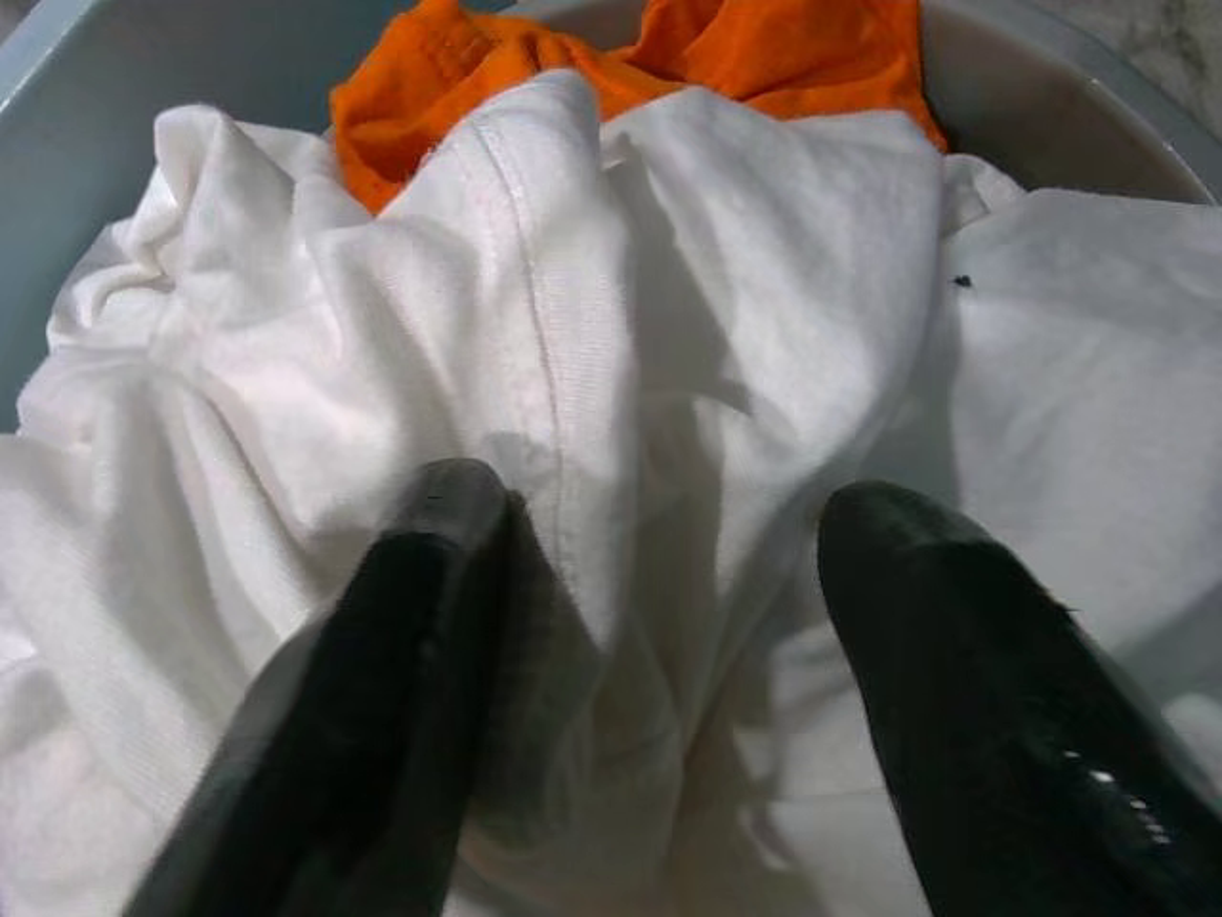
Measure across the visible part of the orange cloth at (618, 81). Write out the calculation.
Physical size: about 17.8 cm
Edge pixels: (332, 113), (918, 48)
Size in the image = sqrt((918 - 332)^2 + (113 - 48)^2) = 590 px
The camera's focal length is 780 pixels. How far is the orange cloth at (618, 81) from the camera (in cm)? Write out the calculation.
Distance from the camera = focal length * physical size / size in the image = 780 * 17.8 / 590 = 23.5 cm
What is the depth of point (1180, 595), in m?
0.11
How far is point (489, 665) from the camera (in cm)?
8.3
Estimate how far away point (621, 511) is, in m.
0.09
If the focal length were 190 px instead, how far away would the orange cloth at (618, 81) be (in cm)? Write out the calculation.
Distance from the camera = focal length * physical size / size in the image = 190 * 17.8 / 590 = 5.7 cm
